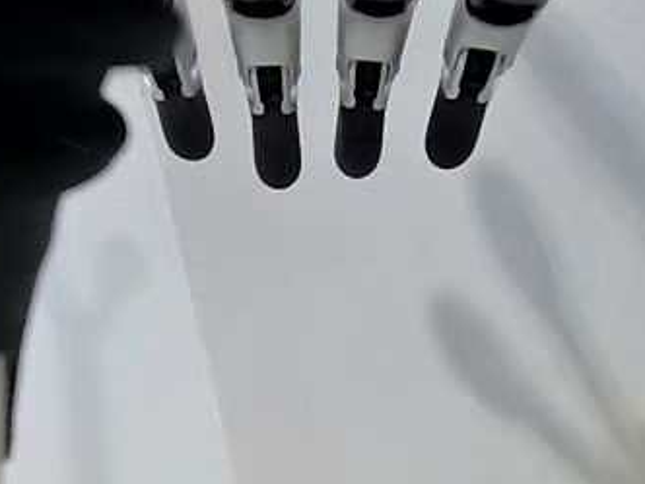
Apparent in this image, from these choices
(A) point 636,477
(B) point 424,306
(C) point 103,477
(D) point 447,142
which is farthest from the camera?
(C) point 103,477

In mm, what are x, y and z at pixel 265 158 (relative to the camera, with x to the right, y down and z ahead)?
(-18, -26, 192)

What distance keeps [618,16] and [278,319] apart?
0.295 m

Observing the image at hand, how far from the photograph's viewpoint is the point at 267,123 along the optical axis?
0.181 m

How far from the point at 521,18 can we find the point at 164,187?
49.2 centimetres

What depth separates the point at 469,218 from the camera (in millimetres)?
350

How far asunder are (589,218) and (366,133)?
0.174 meters

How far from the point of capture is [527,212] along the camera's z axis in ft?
1.066

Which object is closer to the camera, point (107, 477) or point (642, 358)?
point (642, 358)

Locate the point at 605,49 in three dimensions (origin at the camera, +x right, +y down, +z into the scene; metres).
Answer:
(0.135, -0.092, 0.301)

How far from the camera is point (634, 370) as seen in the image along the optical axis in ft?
0.926

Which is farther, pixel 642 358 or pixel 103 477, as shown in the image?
pixel 103 477

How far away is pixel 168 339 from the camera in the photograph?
1.734 ft

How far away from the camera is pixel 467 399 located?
344 mm

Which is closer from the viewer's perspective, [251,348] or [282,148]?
[282,148]

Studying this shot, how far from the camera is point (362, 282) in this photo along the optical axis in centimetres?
40.8

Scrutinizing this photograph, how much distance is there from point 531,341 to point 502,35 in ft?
0.729

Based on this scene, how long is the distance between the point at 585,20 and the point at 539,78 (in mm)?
33

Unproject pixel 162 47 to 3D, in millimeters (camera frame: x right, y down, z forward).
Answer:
(-17, -20, 65)

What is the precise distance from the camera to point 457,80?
149 mm

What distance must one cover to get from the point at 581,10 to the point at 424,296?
0.171m

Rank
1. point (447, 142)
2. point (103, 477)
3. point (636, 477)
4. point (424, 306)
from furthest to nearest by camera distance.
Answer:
point (103, 477), point (424, 306), point (636, 477), point (447, 142)

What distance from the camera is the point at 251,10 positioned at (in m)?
0.129
